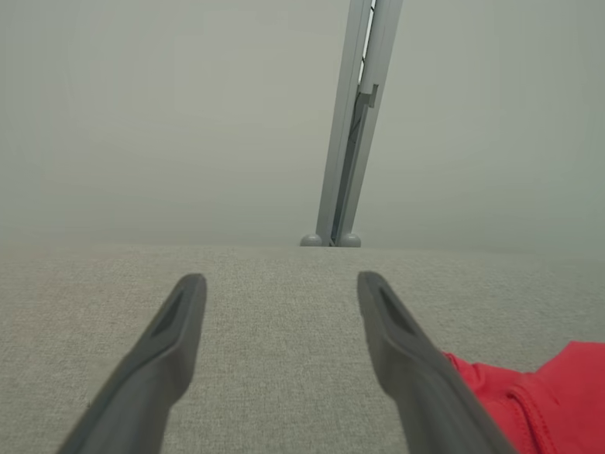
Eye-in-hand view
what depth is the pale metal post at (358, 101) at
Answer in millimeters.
645 millimeters
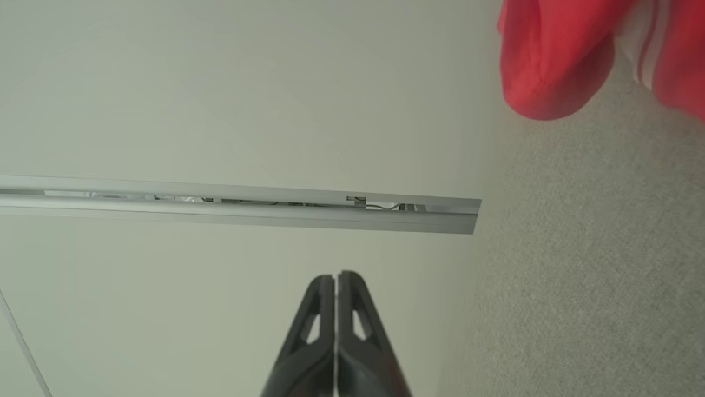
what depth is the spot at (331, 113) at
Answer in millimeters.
736 millimeters
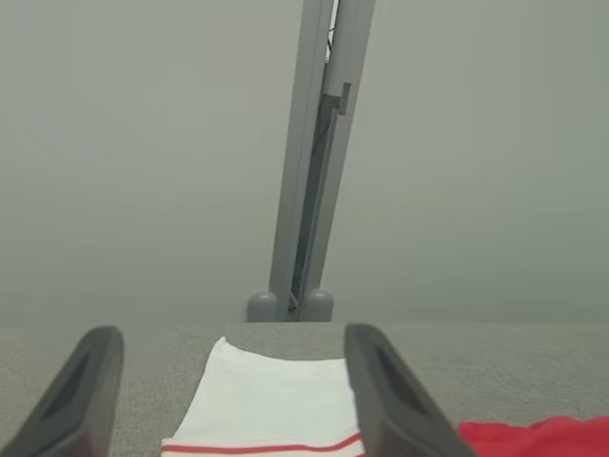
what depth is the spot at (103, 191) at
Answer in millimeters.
644 millimeters
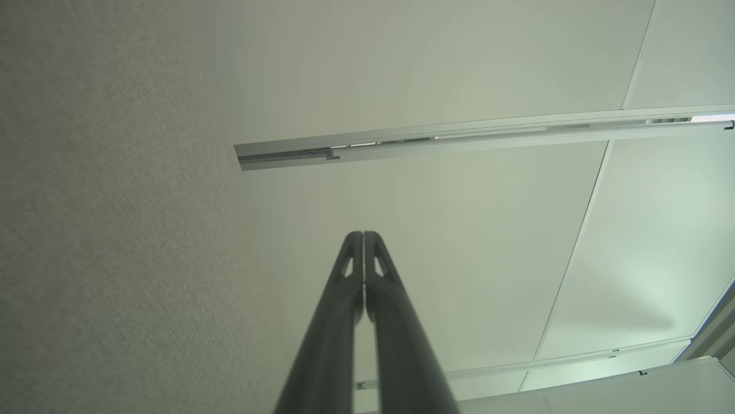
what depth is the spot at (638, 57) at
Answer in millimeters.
682 millimeters
